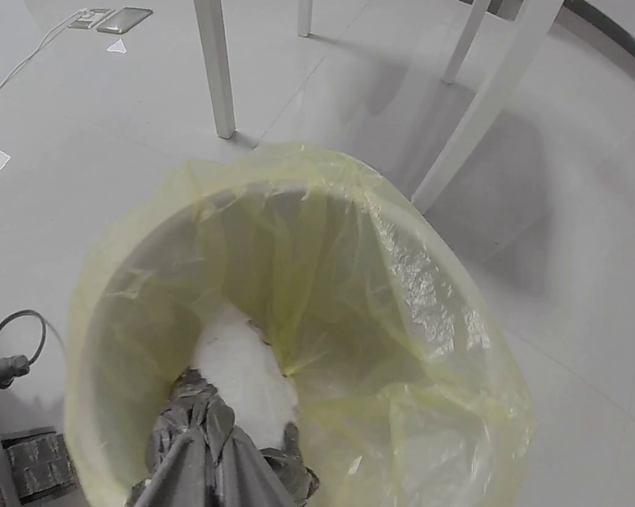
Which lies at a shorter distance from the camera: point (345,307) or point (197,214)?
Of point (345,307) and point (197,214), nearest the camera position is point (197,214).
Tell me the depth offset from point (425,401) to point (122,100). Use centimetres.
Point (122,100) is more remote from the camera than point (425,401) by 34.5 centimeters.
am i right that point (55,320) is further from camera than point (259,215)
yes
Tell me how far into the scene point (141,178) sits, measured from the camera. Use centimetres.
Seen from the camera, point (141,178) lies at a depth of 44.9 centimeters.
